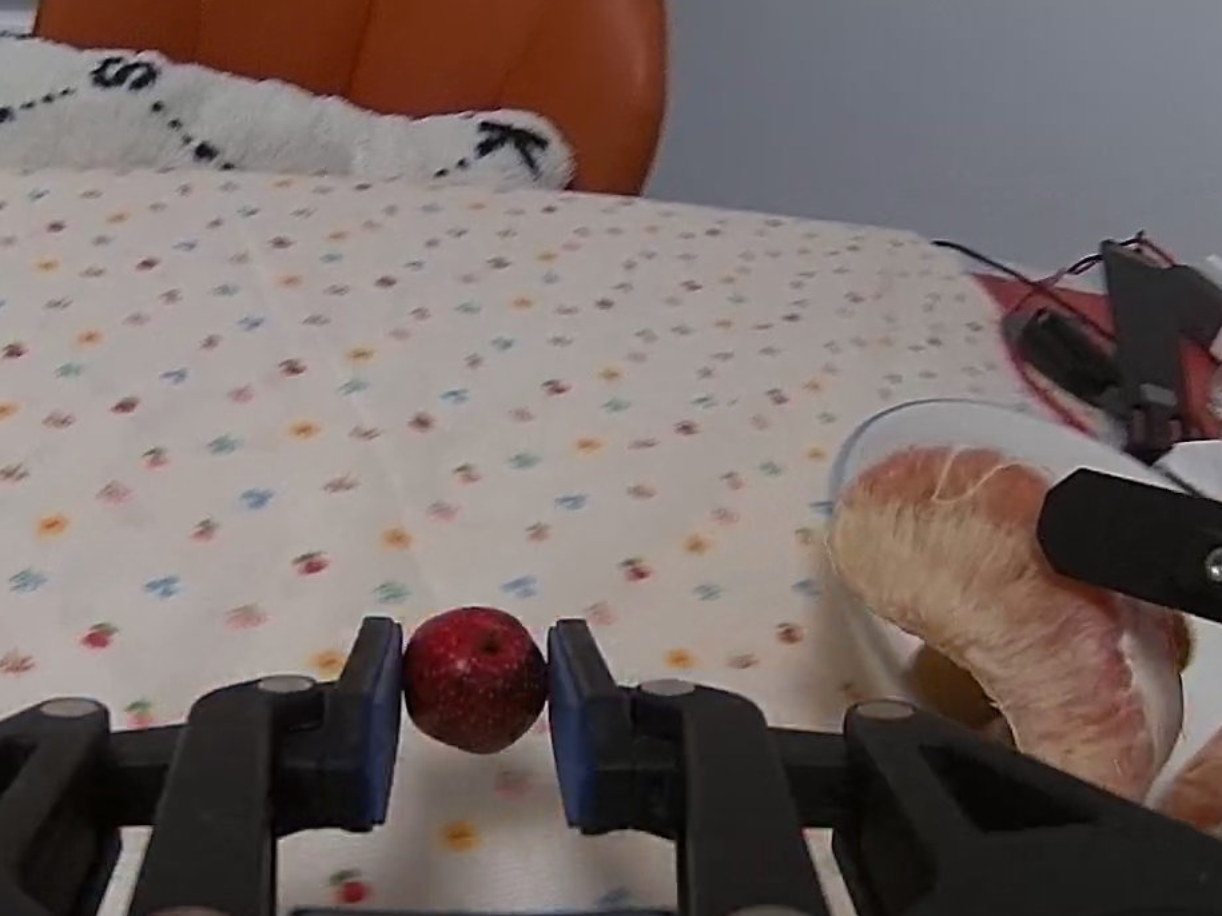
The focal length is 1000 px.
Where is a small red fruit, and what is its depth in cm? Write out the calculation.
Position in the image: (472, 669)
Edge pixels: (474, 608), (474, 752)
Apparent span = 752 - 608 = 144 px
True span ≈ 2.1 cm
Distance from the camera = focal length × true span / apparent span = 1000 × 2.1 / 144 = 14.6 cm
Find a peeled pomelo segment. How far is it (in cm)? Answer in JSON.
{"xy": [939, 530], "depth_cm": 18.0}
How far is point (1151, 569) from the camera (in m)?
0.126
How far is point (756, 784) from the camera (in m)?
0.082
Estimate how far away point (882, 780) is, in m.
0.083
